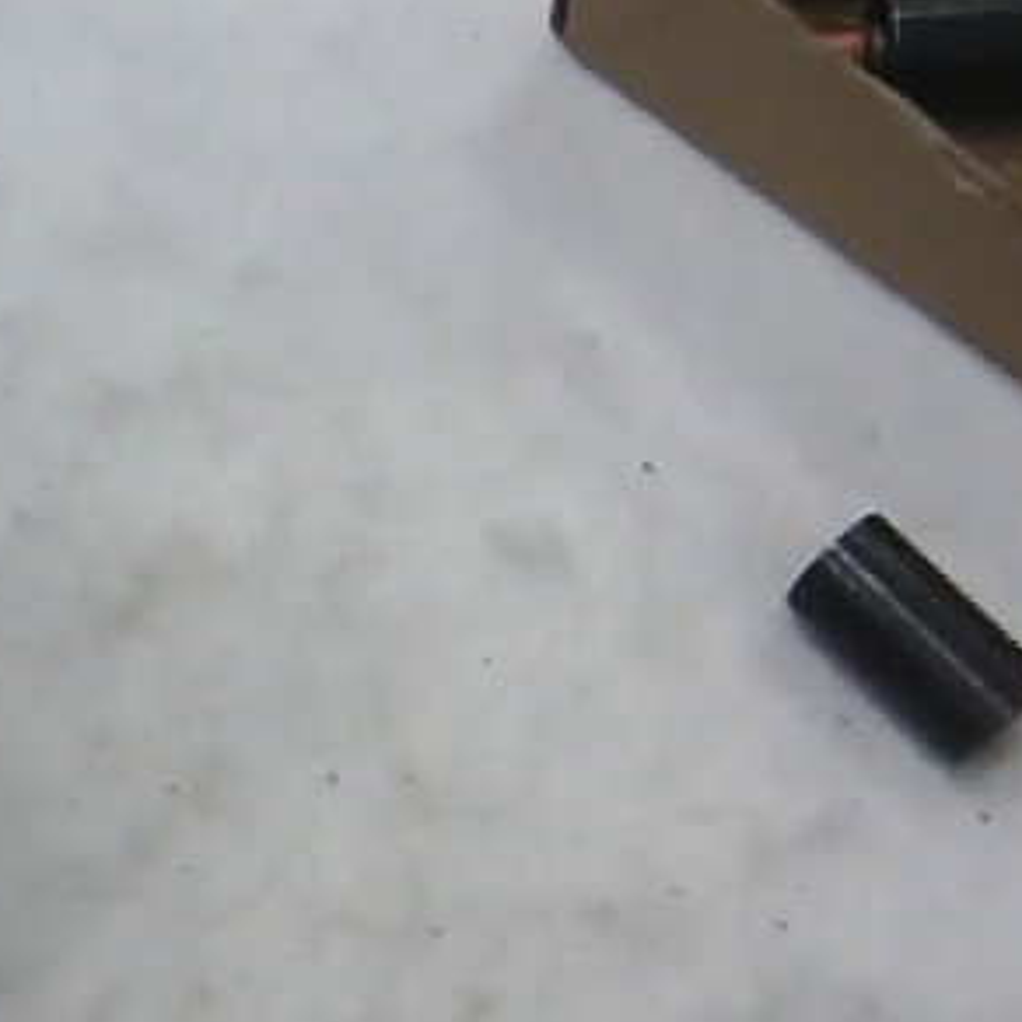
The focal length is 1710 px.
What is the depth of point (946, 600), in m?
0.232
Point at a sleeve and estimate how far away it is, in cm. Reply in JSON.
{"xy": [922, 638], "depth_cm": 23.1}
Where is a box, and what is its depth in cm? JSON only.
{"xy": [957, 250], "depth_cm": 24.4}
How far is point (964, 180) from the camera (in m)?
0.232
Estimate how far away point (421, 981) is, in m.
0.231
